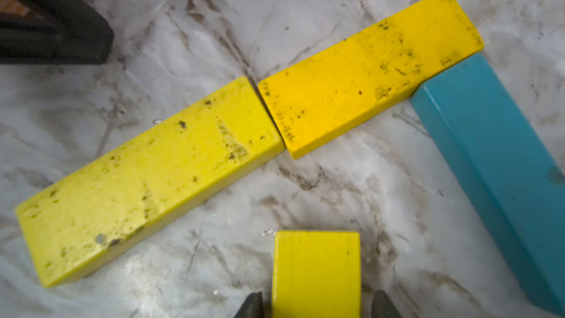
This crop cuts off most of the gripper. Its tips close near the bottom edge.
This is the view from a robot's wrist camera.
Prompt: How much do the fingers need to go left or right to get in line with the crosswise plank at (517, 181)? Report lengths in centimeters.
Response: The lateral move that lines the hand up with the crosswise plank at (517, 181) is 7.1 cm right.

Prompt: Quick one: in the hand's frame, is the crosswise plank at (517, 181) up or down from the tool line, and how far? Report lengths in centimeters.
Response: To line the gripper up with the crosswise plank at (517, 181) in its own frame, it must move 3.6 cm up.

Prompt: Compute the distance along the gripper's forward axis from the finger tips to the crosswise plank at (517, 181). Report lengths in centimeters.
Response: For the fingertips to be even with the crosswise plank at (517, 181), the arm must advance 2.1 cm.

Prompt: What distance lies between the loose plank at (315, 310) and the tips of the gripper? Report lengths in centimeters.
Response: Distance from the fingertips to the loose plank at (315, 310): 1.0 cm.

